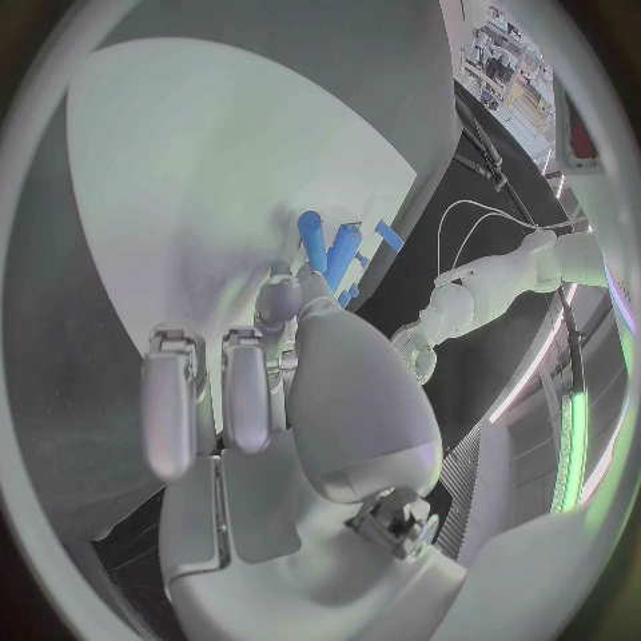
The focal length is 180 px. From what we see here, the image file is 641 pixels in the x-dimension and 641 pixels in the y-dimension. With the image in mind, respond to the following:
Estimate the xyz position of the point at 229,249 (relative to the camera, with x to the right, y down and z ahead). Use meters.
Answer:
(-0.049, -0.032, 0.094)

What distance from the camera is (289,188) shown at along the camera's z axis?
9.9 cm

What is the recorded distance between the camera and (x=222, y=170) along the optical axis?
64 millimetres

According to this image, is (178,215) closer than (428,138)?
Yes

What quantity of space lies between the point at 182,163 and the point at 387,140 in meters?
0.178

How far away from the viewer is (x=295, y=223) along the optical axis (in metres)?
0.123

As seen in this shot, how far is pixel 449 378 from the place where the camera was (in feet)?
2.591

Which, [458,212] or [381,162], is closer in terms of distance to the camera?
[381,162]

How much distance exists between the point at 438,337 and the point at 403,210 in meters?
0.224

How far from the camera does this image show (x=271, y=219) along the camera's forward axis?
0.105m

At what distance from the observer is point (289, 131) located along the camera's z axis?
2.89 inches

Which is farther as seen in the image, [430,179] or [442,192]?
[442,192]

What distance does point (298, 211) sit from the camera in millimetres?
118

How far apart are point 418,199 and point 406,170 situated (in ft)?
0.735

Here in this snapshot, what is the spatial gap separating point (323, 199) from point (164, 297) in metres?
0.120

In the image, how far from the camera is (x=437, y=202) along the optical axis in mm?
515

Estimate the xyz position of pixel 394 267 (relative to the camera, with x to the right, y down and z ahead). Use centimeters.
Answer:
(32.7, -16.8, 68.0)

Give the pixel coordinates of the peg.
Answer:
(313, 241)
